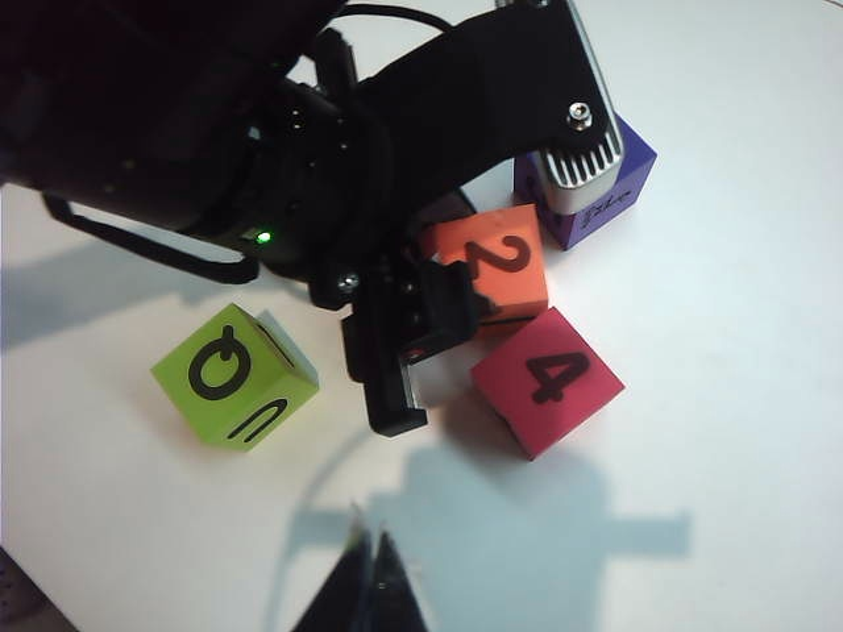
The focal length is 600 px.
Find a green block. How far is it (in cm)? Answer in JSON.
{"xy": [235, 381], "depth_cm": 29.0}
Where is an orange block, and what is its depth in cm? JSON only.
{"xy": [498, 242], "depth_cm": 29.3}
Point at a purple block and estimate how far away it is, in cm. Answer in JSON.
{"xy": [574, 227], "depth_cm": 31.6}
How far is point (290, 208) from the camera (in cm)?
18.0
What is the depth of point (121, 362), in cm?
35.4
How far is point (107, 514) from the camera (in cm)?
32.9
